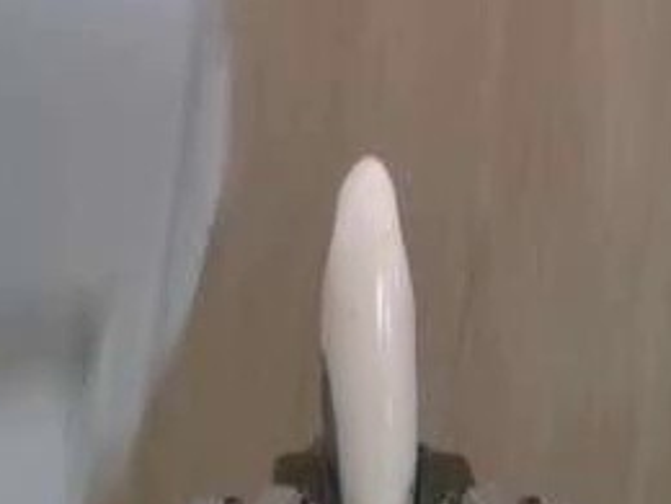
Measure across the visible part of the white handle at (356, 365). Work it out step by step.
Real size ≈ 1.9 cm
Edges: (326, 367), (414, 364)
Size in pixels = √((414 - 326)² + (367 - 364)²) = 88 px
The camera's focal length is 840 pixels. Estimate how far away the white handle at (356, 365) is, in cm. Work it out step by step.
Depth = focal length × real size / size in pixels = 840 × 1.9 / 88 = 18.1 cm
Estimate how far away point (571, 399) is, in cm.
42.0
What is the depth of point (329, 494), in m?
0.17
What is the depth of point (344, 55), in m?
0.51
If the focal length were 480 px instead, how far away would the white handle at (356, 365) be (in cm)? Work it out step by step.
Depth = focal length × real size / size in pixels = 480 × 1.9 / 88 = 10.4 cm
